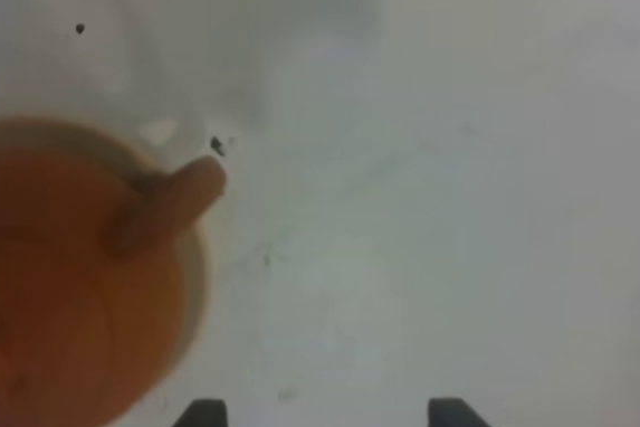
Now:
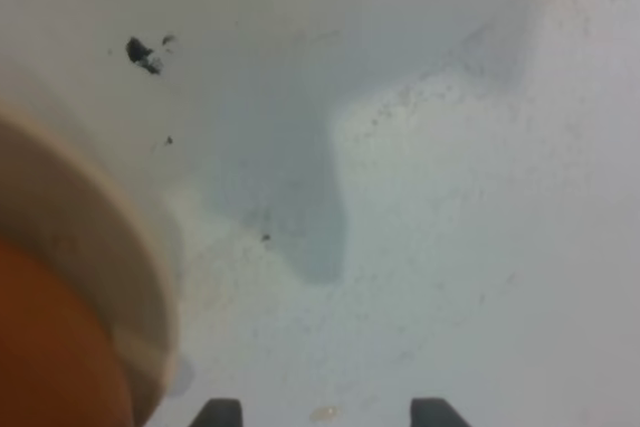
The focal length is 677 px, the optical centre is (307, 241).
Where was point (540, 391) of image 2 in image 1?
[415, 407]
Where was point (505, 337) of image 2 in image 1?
[392, 361]
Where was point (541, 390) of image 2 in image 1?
[416, 406]
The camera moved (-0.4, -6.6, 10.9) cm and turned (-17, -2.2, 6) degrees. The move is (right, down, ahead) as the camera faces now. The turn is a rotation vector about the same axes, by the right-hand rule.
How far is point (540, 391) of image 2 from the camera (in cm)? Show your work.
Same point in image 1: (415, 407)
Lens distortion: small
Corrected for the turn = (415, 407) rotated by (17, 2.2, -6) degrees = (445, 190)
Shift in y = 190 - 391 = -201 px
Pixels from centre = 190 - 241 = -51 px
Depth = (focal length * move down - pixels from centre * move ahead) / shift = (677 * (-6.6) - (-51) * 10.9) / (-201) = (-4468.2 - (-555.9)) / (-201) = -3912.3 / (-201) = 19.5 cm
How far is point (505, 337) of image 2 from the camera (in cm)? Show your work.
Same point in image 1: (392, 361)
Lens distortion: small
Corrected for the turn = (392, 361) rotated by (17, 2.2, -6) degrees = (420, 148)
Shift in y = 148 - 337 = -189 px
Pixels from centre = 148 - 241 = -93 px
Depth = (focal length * move down - pixels from centre * move ahead) / shift = (677 * (-6.6) - (-93) * 10.9) / (-189) = (-4468.2 - (-1013.7)) / (-189) = -3454.5 / (-189) = 18.3 cm
